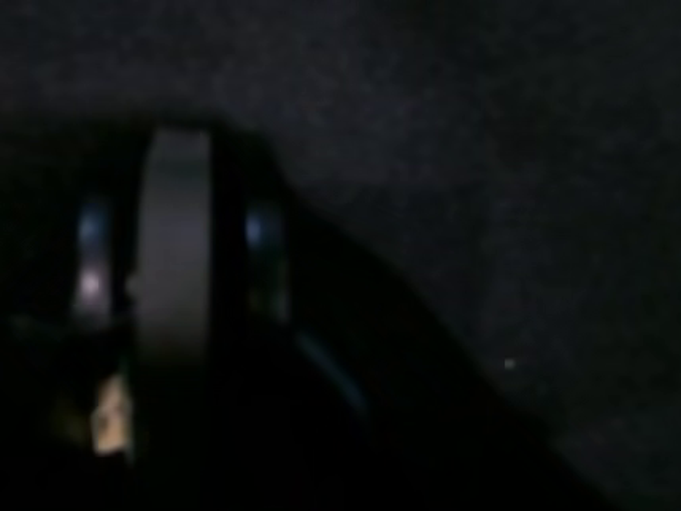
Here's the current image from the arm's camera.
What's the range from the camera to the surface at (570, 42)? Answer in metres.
Close to 0.107 m.

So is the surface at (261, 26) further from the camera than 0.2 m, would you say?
no

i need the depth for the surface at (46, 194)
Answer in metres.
About 0.103 m.

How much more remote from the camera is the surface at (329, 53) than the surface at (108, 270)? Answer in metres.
I'd say 0.021 m.

